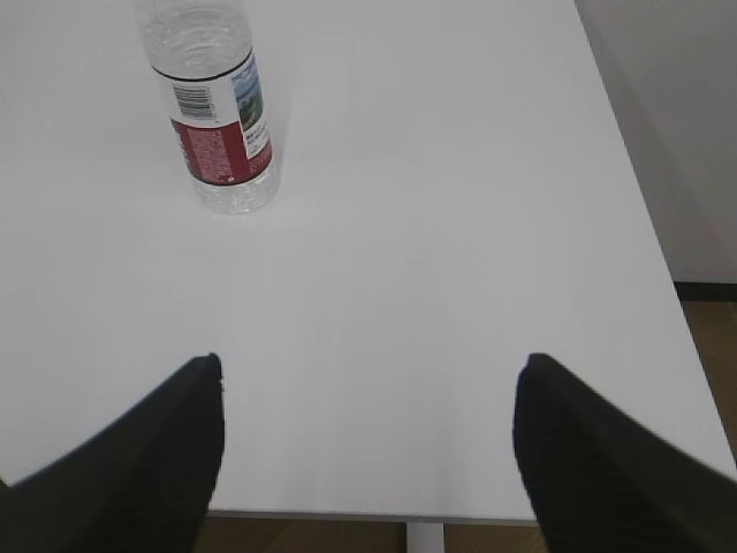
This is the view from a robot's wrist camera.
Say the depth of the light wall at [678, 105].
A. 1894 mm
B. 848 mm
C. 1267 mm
B
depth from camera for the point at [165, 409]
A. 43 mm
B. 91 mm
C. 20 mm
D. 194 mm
B
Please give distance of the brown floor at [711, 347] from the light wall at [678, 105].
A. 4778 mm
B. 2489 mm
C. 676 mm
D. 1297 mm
C
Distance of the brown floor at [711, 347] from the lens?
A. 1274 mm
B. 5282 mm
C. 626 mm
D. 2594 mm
A
